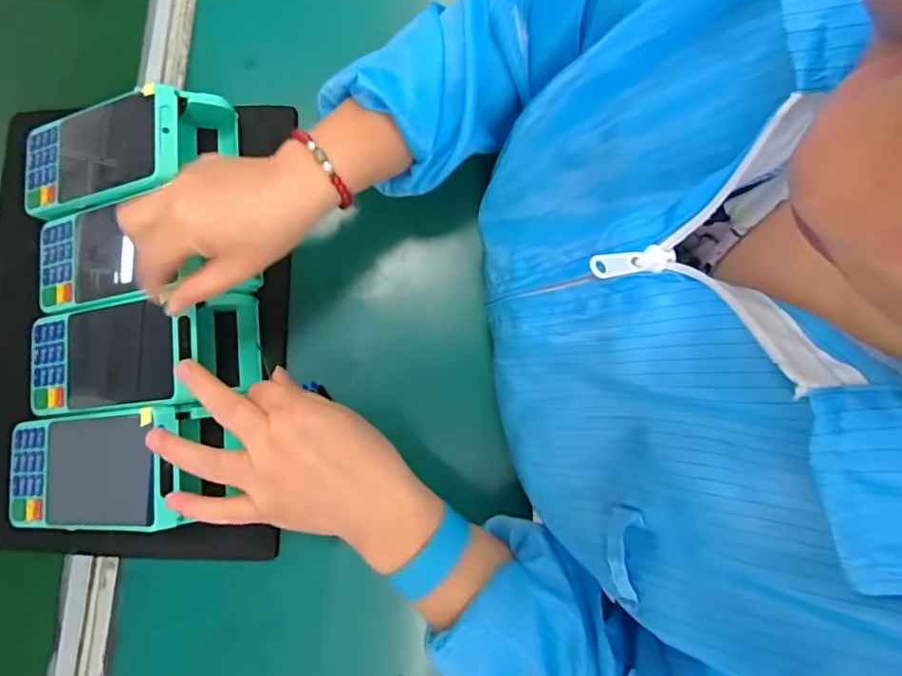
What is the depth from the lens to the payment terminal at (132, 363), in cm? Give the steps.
Opposite edges: (30, 364), (260, 341)
True size across the line of sight ≈ 16.6 cm
Apparent size = √((260 − 30)² + (364 − 341)²) = 231 px
Focal length ≈ 530 px
Distance = focal length × true size ÷ apparent size = 530 × 16.6 ÷ 231 = 38.1 cm
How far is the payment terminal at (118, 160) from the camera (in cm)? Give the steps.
Opposite edges: (23, 189), (235, 109)
True size across the line of sight ≈ 17.3 cm
Apparent size = √((235 − 23)² + (189 − 109)²) = 227 px
Distance = focal length × true size ÷ apparent size = 530 × 17.3 ÷ 227 = 40.4 cm
